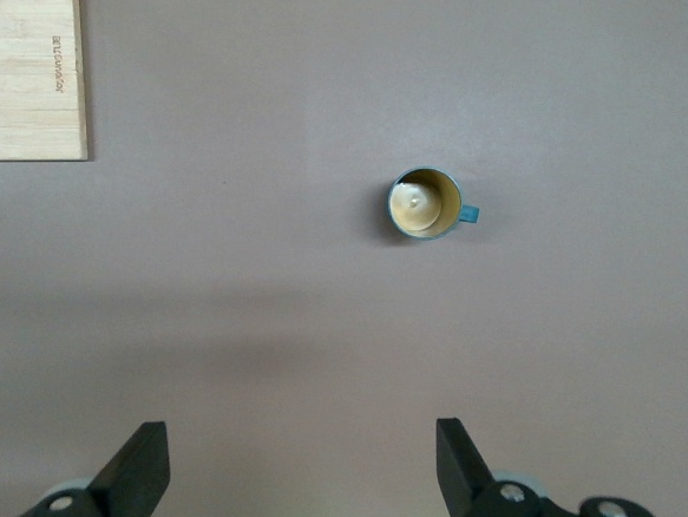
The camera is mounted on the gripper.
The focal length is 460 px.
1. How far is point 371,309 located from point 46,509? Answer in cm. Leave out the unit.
52.9
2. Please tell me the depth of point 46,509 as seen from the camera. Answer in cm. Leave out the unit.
10.0
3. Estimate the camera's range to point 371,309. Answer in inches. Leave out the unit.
24.3
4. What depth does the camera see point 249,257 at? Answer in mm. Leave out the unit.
613
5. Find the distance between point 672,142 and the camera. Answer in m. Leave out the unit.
0.582
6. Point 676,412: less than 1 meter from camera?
Yes.
